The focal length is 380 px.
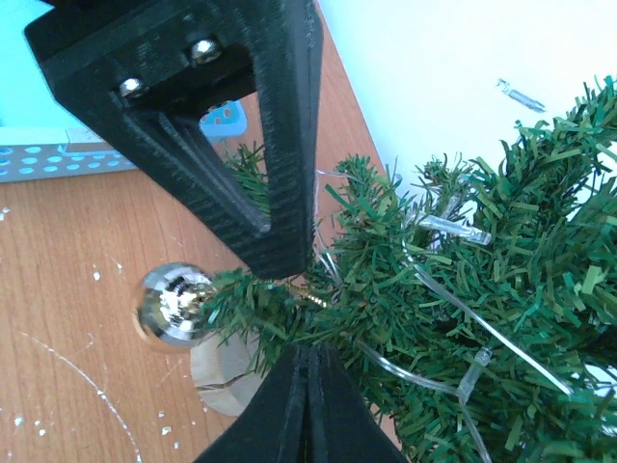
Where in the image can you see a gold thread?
(310, 298)

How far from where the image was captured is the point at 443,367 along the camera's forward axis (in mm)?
137

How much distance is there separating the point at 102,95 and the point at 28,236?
0.230 metres

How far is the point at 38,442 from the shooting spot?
22.9cm

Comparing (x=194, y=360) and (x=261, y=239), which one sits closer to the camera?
(x=261, y=239)

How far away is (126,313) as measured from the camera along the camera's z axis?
28.7 centimetres

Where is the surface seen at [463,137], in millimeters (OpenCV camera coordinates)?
(223, -133, 541)

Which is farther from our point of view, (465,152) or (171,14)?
(465,152)

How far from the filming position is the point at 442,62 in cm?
55.0

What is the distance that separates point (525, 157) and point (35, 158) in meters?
0.277

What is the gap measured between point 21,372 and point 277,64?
0.263m

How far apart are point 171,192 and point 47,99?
283 mm

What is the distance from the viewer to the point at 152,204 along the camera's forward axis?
0.333 m

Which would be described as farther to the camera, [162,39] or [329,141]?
[329,141]

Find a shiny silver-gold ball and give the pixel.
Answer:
[174, 304]

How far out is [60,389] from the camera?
0.803 feet

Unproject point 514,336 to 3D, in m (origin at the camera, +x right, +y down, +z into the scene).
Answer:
(0.067, 0.035, 0.122)

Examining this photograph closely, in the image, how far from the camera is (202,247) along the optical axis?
0.350 meters

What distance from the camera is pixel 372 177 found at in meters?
0.282
